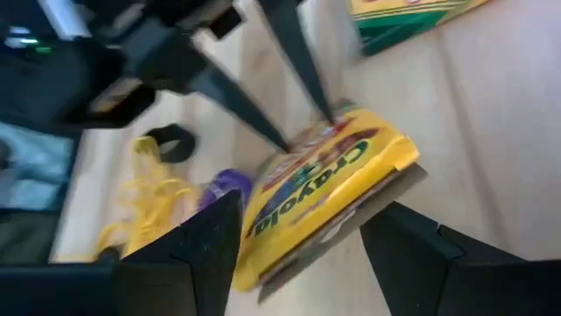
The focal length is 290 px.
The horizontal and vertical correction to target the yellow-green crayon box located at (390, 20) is 54 millimeters right and 72 millimeters up.
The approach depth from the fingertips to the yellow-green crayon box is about 86 millimeters.
